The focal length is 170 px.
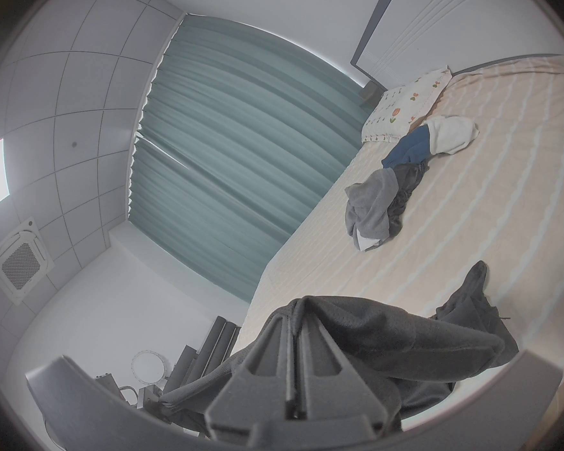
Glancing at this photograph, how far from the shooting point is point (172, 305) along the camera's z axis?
7.390ft

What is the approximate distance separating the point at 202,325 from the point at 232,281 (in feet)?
2.919

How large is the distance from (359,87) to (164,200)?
272.1 cm

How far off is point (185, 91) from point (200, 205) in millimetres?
1372

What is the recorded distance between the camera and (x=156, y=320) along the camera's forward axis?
198.1 centimetres

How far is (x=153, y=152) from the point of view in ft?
5.855

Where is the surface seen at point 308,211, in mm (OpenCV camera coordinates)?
(288, -157, 1794)

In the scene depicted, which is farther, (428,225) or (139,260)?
(139,260)

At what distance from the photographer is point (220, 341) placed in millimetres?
2095

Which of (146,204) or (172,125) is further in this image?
(146,204)

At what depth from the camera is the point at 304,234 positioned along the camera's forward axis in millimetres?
1219

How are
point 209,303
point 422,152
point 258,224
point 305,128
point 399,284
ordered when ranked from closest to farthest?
1. point 399,284
2. point 422,152
3. point 305,128
4. point 258,224
5. point 209,303

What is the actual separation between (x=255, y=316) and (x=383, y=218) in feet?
3.350

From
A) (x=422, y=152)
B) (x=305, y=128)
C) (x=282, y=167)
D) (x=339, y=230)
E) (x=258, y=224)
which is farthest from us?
(x=258, y=224)

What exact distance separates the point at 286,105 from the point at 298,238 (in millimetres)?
1229

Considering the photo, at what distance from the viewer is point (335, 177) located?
157.4 cm

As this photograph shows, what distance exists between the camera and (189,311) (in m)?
2.330

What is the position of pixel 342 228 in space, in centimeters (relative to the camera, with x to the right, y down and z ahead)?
(27.0, 1.3, 71.5)

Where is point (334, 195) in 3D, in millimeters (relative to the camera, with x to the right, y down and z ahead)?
(363, -206, 1118)

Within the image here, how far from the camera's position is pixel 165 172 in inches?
74.58

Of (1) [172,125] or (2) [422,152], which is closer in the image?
(2) [422,152]

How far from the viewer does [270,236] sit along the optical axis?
204.0 cm

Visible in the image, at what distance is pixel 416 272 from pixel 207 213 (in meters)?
2.199
